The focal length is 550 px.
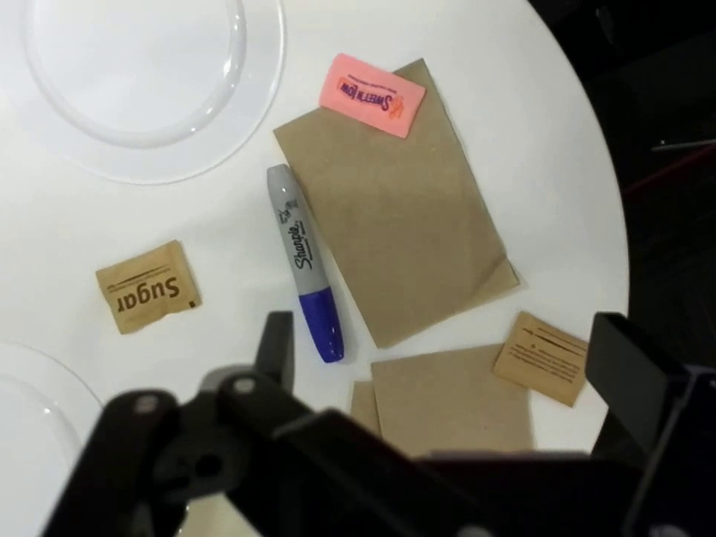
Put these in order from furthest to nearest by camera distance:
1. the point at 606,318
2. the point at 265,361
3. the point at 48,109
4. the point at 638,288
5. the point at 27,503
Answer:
the point at 638,288, the point at 27,503, the point at 48,109, the point at 606,318, the point at 265,361

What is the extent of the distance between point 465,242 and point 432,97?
0.097 meters

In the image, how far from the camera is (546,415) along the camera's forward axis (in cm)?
40.6

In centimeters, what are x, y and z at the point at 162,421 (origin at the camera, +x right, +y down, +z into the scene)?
(-3.7, 2.9, 10.1)

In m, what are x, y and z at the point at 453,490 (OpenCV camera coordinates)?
(0.013, 0.031, 0.078)

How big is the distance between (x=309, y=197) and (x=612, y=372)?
25.2 cm

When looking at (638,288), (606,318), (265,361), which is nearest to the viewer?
(265,361)

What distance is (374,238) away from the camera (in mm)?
372

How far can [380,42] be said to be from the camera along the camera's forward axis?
35.2cm

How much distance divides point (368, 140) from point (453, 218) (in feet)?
0.254

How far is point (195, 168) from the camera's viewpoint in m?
0.362

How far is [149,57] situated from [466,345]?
0.288 metres

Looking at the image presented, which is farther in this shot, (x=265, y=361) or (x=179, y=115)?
(x=179, y=115)

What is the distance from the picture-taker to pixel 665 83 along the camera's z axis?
1.104 metres

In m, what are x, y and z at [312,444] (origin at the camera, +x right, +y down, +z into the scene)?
(-0.007, 0.029, 0.089)

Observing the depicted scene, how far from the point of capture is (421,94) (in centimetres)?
35.4

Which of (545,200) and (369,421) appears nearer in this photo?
(545,200)

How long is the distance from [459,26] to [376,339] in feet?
0.699

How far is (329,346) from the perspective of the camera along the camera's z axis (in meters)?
0.371

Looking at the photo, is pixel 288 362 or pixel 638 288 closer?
pixel 288 362

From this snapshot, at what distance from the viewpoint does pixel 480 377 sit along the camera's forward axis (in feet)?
1.302

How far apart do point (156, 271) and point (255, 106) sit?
131 mm

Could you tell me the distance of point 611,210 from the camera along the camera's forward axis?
373 millimetres
